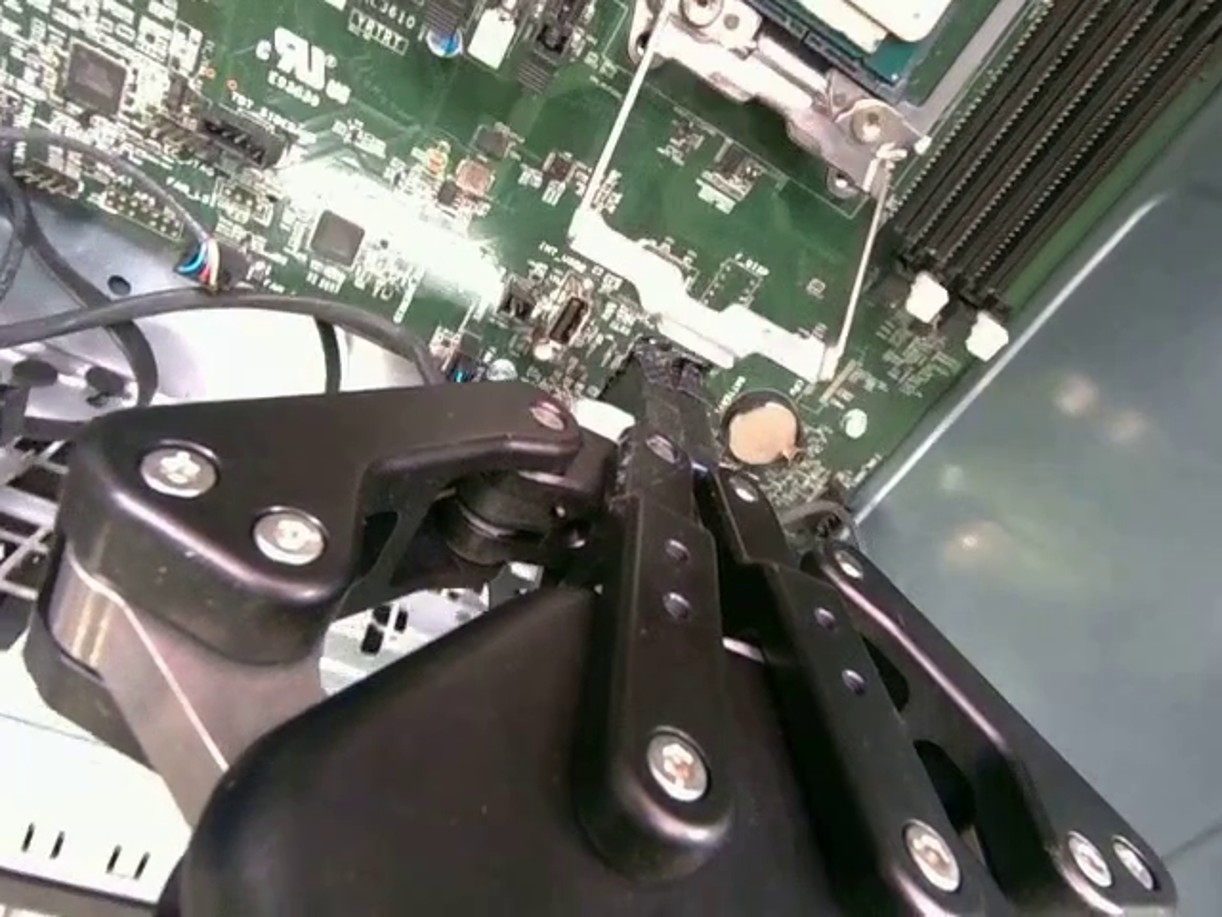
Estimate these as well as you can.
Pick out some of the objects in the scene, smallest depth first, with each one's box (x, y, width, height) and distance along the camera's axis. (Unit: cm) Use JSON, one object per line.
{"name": "black square chip", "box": [61, 44, 67, 73], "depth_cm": 16.5}
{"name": "black memory slot", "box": [894, 0, 213, 246], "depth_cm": 16.6}
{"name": "black memory slot", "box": [957, 0, 242, 281], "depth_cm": 16.8}
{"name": "black memory slot", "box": [924, 0, 233, 266], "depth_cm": 17.3}
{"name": "green motherboard", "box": [0, 0, 1073, 506], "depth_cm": 17.5}
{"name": "black memory slot", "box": [987, 13, 235, 281], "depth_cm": 17.9}
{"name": "black square chip", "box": [309, 210, 56, 57], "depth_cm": 18.5}

